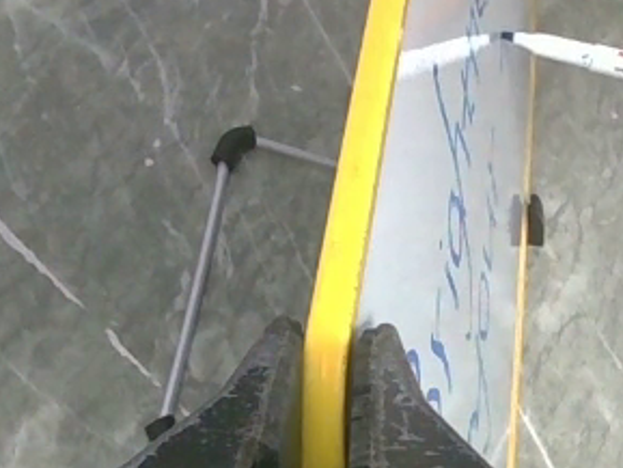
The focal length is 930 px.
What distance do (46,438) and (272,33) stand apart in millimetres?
231

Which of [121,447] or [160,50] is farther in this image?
[160,50]

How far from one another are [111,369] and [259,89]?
0.160 m

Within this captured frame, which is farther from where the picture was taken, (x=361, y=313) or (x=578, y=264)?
(x=578, y=264)

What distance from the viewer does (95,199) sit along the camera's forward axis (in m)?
0.389

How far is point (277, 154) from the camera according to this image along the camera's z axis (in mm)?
440

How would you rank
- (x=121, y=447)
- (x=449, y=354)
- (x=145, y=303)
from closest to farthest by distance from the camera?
(x=449, y=354), (x=121, y=447), (x=145, y=303)

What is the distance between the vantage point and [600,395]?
46.7 cm

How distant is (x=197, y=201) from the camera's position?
0.410m

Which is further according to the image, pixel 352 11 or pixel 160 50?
pixel 352 11

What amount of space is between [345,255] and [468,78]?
0.407 feet

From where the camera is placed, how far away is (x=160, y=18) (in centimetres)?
44.3

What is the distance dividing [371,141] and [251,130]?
284mm

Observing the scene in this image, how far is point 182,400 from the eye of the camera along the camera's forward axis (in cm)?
36.8

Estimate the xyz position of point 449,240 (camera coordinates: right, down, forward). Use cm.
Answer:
(3.3, 0.2, 22.2)

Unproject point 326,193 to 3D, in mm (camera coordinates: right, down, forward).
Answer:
(8, -19, 443)

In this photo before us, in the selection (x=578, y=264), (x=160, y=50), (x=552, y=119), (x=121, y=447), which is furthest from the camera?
(x=552, y=119)

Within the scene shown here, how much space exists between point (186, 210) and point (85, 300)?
0.204ft

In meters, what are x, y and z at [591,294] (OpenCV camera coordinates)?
(0.152, 0.033, 0.494)

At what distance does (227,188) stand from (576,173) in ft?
0.724

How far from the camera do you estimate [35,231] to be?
0.372 meters

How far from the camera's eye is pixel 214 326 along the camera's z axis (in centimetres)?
38.8

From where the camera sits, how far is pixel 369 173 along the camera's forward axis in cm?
14.9
